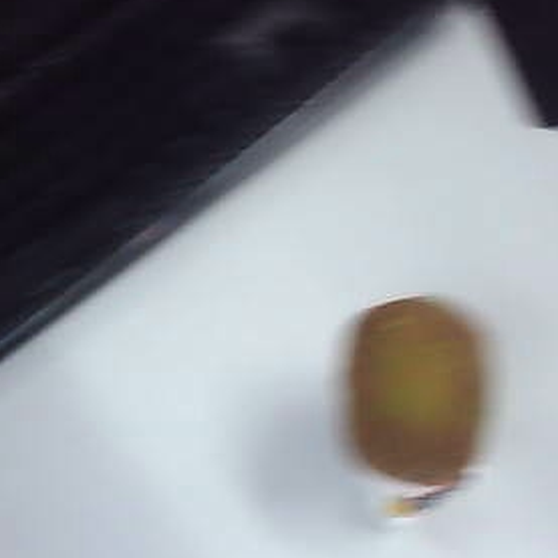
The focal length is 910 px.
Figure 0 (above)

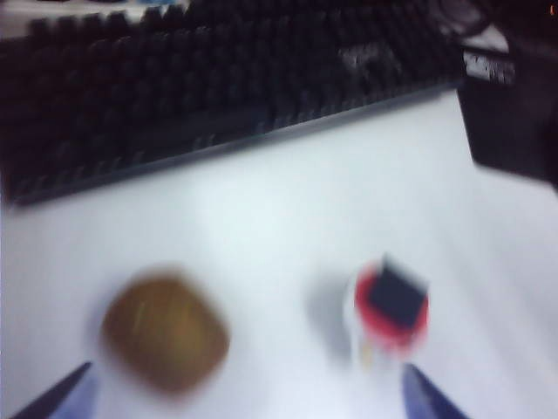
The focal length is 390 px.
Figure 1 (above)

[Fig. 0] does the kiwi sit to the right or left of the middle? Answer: right
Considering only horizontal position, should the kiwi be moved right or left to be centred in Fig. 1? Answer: right
